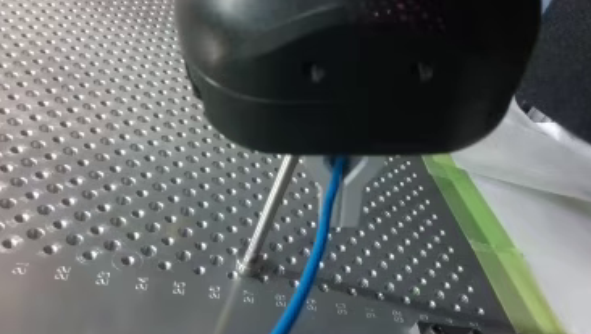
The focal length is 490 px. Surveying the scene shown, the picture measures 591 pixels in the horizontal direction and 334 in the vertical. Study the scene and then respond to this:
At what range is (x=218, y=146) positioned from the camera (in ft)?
1.304

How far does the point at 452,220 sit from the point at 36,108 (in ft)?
1.126

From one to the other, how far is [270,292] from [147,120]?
184mm

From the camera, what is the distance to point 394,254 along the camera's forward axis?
0.362 meters

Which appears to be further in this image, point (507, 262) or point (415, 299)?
point (507, 262)

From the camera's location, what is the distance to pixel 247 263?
295 millimetres

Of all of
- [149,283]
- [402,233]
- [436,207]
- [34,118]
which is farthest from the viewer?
[436,207]

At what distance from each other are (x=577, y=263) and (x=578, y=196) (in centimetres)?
15.1

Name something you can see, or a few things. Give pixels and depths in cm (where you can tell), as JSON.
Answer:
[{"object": "forked clip", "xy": [347, 196]}, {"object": "upright post", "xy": [267, 218], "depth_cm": 27.9}]

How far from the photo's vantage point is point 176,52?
51.1 centimetres

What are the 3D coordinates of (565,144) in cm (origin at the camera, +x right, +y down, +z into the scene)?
(42.1, -3.5, 76.3)

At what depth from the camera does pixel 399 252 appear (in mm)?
366

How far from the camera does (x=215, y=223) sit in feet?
1.065

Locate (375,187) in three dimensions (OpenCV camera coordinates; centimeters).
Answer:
(7.0, 1.8, 42.7)

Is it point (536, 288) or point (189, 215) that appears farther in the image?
point (536, 288)

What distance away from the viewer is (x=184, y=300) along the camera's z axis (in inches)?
10.51

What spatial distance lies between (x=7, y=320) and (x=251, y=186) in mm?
184

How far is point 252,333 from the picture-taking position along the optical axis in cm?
26.4
